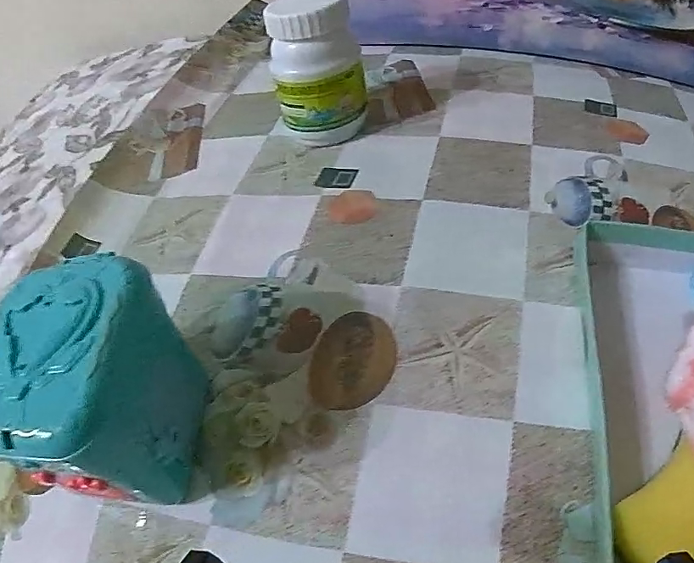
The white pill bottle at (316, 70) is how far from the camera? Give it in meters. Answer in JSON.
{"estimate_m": 0.308}
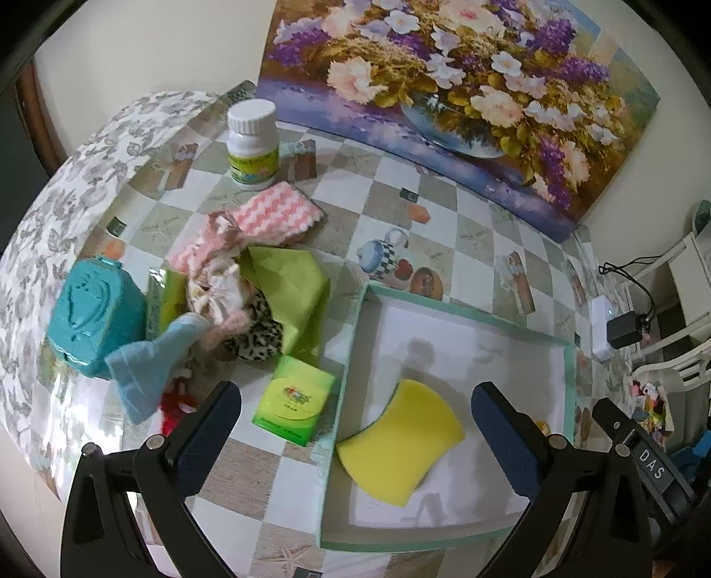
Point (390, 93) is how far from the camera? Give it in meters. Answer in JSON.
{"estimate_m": 0.296}
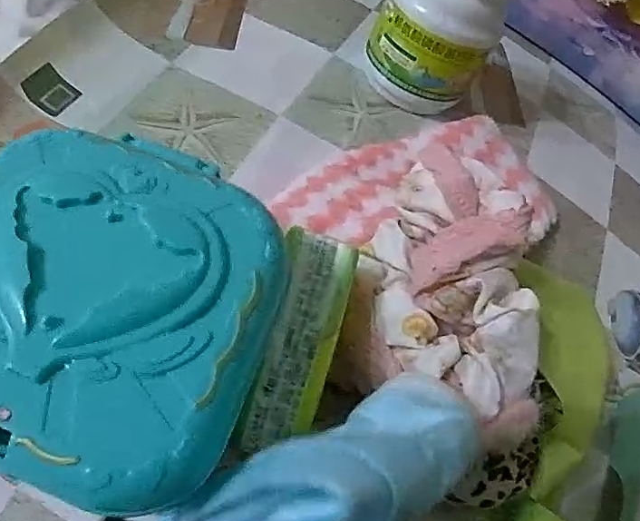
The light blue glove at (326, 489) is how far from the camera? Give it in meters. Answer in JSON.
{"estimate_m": 0.102}
